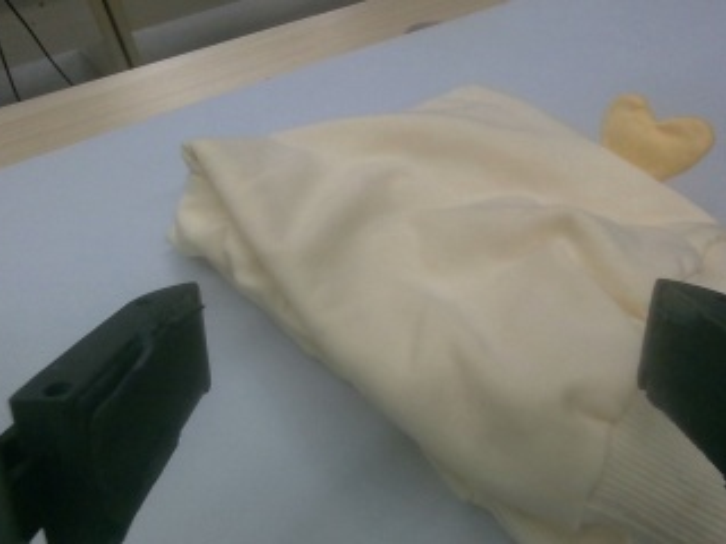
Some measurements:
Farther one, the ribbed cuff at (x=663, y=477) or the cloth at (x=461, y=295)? Seen from the camera, of the ribbed cuff at (x=663, y=477) and the cloth at (x=461, y=295) the further one is the cloth.
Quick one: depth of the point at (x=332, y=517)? The camera is separated from the point at (x=332, y=517) by 14.8 cm.
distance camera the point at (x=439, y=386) Seen from the camera, the point at (x=439, y=386) lies at a depth of 11.2 cm.
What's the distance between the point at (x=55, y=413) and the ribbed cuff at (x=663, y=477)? The point at (x=55, y=413) and the ribbed cuff at (x=663, y=477) are 10.3 cm apart.
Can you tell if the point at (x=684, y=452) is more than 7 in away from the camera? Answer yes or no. No
